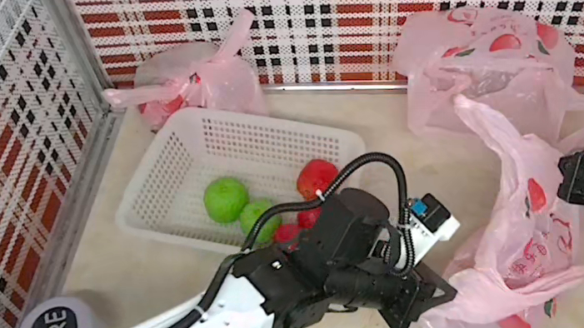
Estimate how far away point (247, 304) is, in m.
0.542
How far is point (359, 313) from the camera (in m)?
0.685
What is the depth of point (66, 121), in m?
1.144
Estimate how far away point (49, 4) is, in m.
1.061
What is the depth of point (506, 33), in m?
1.049
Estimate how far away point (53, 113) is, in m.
1.096
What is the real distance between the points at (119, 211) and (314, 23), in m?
0.497
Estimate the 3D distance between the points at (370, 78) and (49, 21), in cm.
60.8
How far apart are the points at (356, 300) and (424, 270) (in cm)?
9.1
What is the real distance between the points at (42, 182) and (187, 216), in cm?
25.9
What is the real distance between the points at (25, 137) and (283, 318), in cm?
68.4
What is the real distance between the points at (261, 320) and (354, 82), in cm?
78.7
